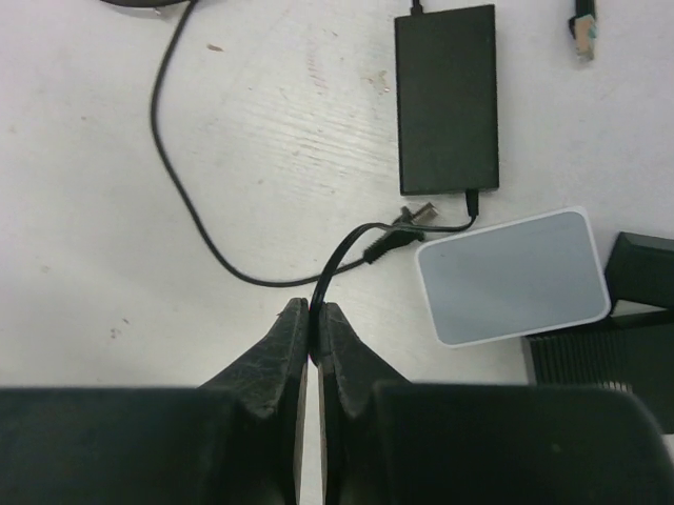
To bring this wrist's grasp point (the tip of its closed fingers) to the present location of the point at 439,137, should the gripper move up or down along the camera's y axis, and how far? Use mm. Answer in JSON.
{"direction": "up", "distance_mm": 85}

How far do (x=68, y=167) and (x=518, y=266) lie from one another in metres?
0.35

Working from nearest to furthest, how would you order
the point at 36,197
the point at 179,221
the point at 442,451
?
the point at 442,451, the point at 179,221, the point at 36,197

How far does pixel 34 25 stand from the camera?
360 millimetres

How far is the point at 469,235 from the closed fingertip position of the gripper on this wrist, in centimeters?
16.5

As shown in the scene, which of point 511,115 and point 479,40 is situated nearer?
point 479,40

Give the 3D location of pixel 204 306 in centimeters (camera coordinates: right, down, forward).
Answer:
(-10.2, 4.2, 35.0)

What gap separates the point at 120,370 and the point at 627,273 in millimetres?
371

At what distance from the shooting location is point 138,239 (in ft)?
1.17

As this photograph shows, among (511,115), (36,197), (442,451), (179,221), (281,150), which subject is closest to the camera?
(442,451)

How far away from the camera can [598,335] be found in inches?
10.54

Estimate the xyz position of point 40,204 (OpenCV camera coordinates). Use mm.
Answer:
(-249, -40, 373)

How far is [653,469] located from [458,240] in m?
0.26

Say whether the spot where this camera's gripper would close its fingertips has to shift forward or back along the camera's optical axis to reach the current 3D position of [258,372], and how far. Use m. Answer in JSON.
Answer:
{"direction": "back", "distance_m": 0.066}

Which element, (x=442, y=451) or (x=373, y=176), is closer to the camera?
(x=442, y=451)

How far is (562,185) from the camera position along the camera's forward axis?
292 mm

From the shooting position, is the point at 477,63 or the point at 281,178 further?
the point at 281,178

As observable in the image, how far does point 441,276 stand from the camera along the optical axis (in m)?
0.29

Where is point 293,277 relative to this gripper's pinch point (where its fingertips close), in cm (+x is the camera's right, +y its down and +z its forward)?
(-2.4, 0.0, 18.4)

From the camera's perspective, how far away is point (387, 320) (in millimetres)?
322

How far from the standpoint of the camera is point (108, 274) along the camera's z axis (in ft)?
1.20

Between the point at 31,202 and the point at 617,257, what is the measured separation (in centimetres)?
43.8

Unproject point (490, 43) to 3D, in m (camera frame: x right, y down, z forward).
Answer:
(0.087, -0.118, 0.260)

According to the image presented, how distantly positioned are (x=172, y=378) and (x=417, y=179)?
0.25m

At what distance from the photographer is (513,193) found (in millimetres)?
298

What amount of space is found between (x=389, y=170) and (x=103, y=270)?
0.796 feet

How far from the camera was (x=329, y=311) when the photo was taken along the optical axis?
12.7cm
